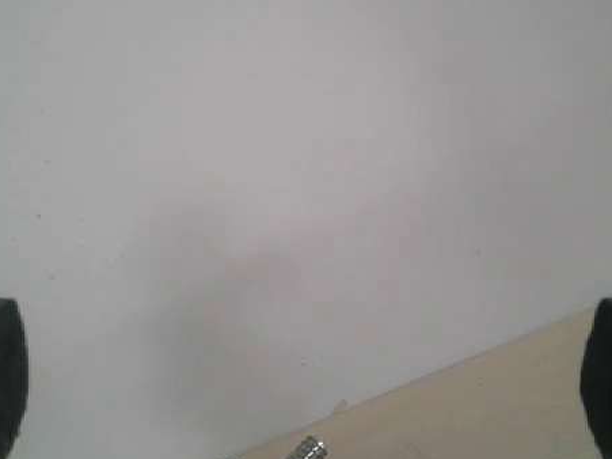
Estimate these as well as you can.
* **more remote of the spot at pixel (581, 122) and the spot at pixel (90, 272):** the spot at pixel (90, 272)
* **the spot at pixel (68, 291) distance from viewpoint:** 777 millimetres
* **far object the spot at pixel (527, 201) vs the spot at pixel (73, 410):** the spot at pixel (73, 410)
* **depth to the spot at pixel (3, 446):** 116 millimetres
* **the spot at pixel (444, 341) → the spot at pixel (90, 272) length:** 397 millimetres
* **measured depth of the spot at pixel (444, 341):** 726 millimetres
